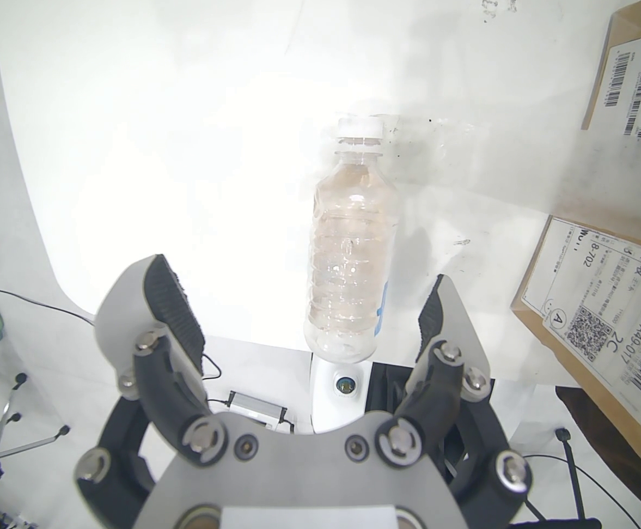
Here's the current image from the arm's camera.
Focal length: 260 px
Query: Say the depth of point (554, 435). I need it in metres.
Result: 1.198 m.
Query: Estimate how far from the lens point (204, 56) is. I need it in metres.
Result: 0.180 m.
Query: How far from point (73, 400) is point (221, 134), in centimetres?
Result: 203.3 cm.
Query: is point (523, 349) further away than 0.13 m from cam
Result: Yes.
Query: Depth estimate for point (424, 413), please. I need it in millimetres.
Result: 69 mm.
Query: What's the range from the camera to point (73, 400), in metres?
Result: 1.366 m.
